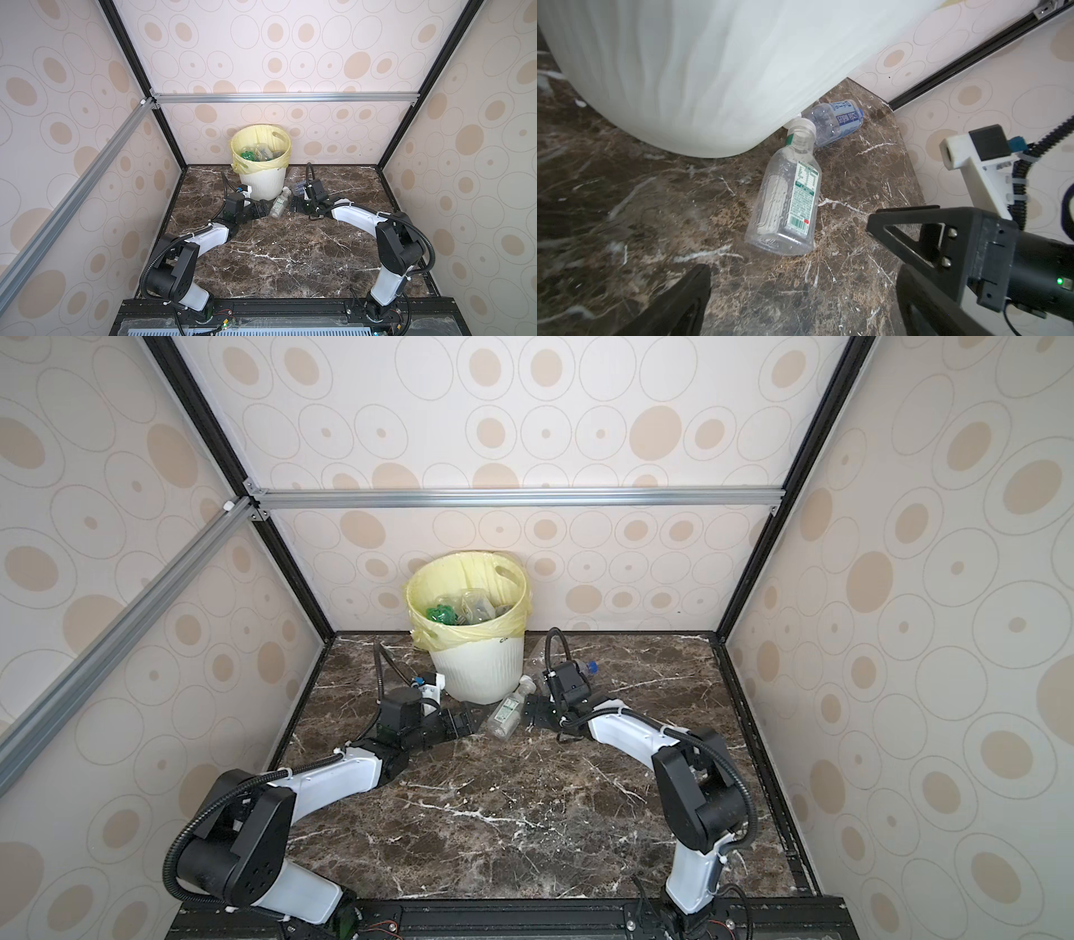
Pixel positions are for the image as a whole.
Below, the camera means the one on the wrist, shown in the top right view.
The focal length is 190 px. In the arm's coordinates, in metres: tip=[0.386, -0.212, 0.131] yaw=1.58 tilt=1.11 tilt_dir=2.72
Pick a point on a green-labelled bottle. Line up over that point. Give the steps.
Green-labelled bottle: at (784, 201)
Spot straight below the gripper: (718, 276)
Error right in the picture ≈ 0.030 m
Error up in the picture ≈ 0.059 m
Picture right, in the arm's axes = (cos(yaw), sin(yaw)) = (cos(1.58), sin(1.58)) = (-0.009, 1.000)
Picture up, in the arm's axes = (-sin(yaw), cos(yaw)) = (-1.000, -0.009)
Move = error right · picture right + error up · picture up = 0.030 · (-0.009, 1.000) + 0.059 · (-1.000, -0.009) = (-0.059, 0.029) m
Target = tip + move = (0.386, -0.212) + (-0.059, 0.029) = (0.327, -0.183) m
Length of the move = √((-0.059)² + 0.029²) = 0.066 m
Lined up before moving (within 0.02 m)? 0.066 ≥ 0.02, so no
